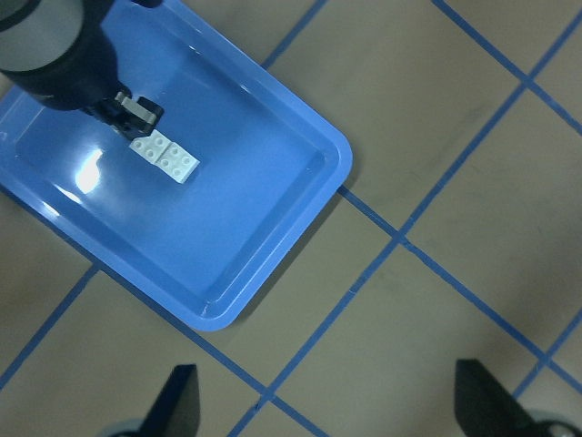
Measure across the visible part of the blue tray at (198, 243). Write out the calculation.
Actual size ≈ 26.5 cm
Edges: (87, 249), (242, 53)
Size in the image = √((242 − 87)² + (249 − 53)²) = 250 px
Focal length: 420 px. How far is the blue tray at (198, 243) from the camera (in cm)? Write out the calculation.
Distance = focal length × actual size / size in the image = 420 × 26.5 / 250 = 44.5 cm
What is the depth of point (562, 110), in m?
0.503
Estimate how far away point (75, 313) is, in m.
0.479
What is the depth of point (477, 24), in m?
0.494
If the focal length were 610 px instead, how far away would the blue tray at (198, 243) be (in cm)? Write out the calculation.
Distance = focal length × actual size / size in the image = 610 × 26.5 / 250 = 64.7 cm
